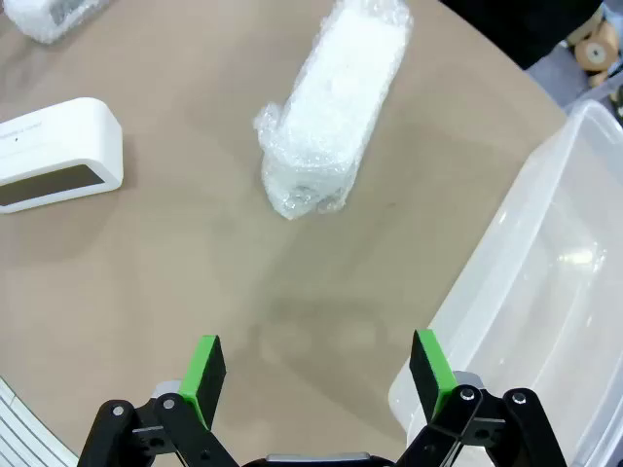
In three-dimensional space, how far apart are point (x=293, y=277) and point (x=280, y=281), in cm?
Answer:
1.0 cm
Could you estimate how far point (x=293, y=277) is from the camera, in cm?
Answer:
26.5 cm
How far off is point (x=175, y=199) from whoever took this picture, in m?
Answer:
0.260 m
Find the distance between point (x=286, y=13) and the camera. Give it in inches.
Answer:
11.8 in
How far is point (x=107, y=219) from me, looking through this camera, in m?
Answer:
0.249 m
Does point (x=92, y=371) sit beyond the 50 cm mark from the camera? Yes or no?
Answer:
no
